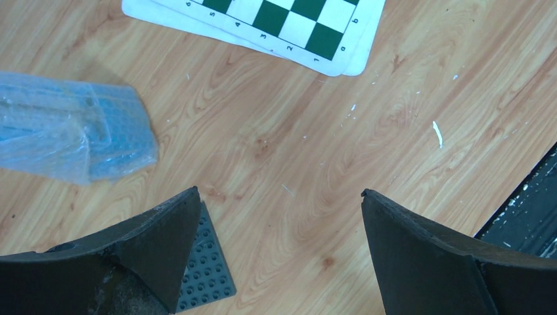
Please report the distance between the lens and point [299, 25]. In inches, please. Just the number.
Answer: 14.0
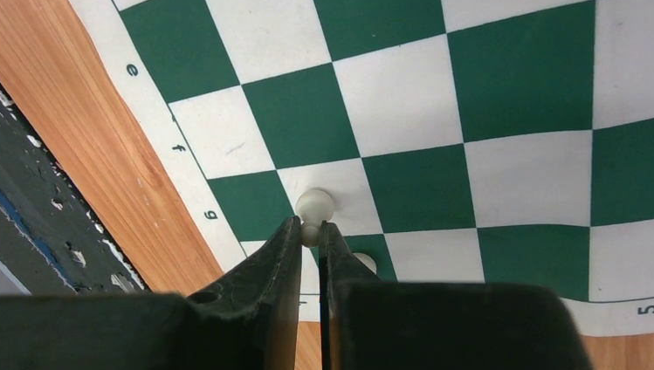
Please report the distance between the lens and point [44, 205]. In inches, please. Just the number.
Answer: 8.7
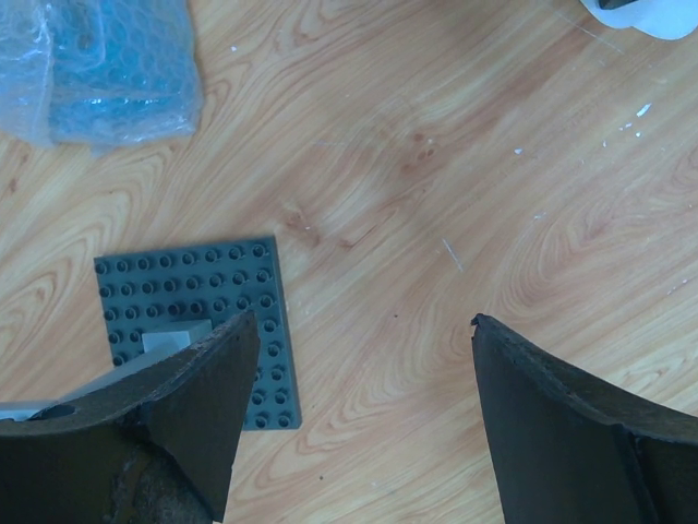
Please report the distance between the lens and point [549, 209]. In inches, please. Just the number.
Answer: 10.6
